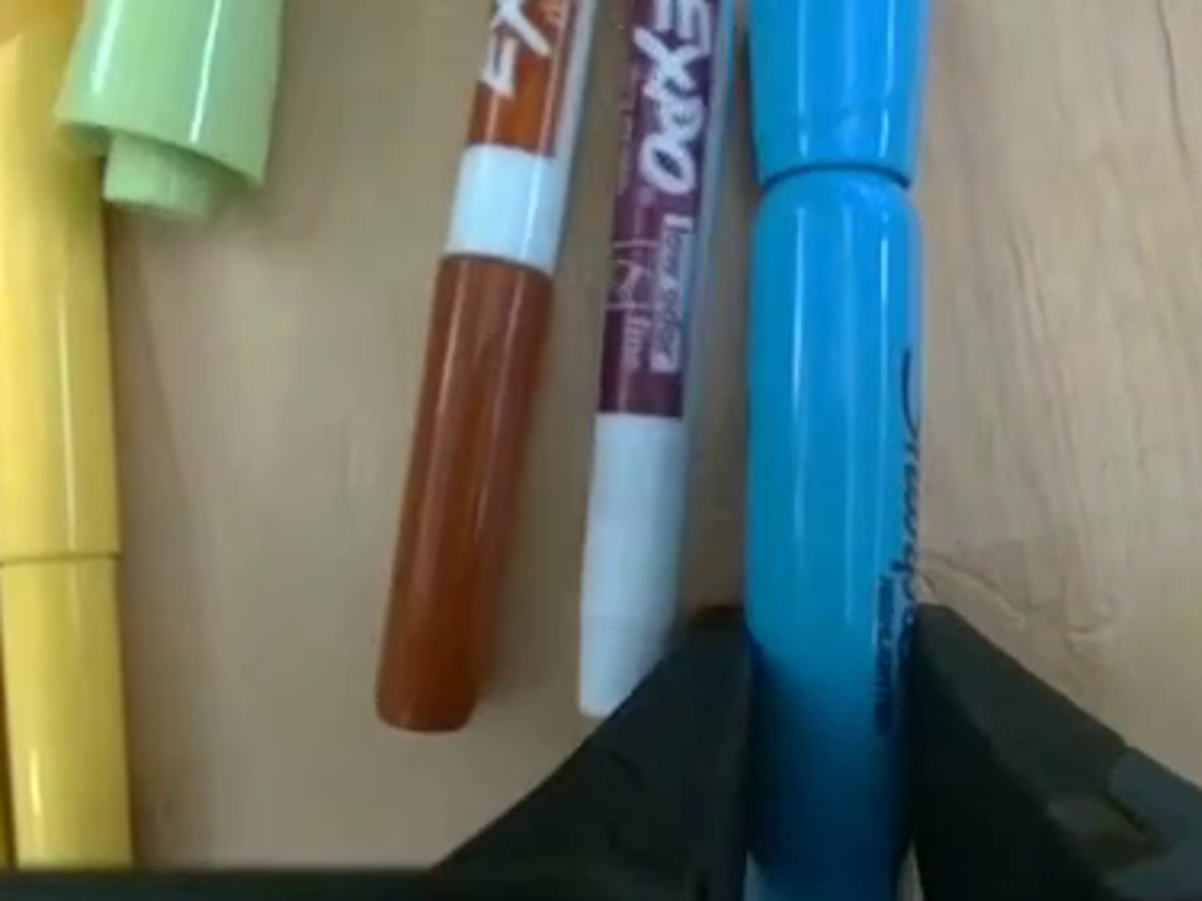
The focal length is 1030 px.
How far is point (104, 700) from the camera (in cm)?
10.3
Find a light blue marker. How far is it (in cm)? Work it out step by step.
Position in the image: (838, 1)
Endpoints: (746, 502), (913, 504)
Size in pixels = sqrt((913 - 746)^2 + (504 - 502)^2) = 167 px
Physical size ≈ 1.5 cm
Depth = focal length * physical size / size in pixels = 1030 * 1.5 / 167 = 9.3 cm
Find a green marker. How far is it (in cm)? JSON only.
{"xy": [168, 97], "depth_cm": 9.2}
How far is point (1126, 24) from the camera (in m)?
0.11
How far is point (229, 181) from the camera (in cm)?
10.1
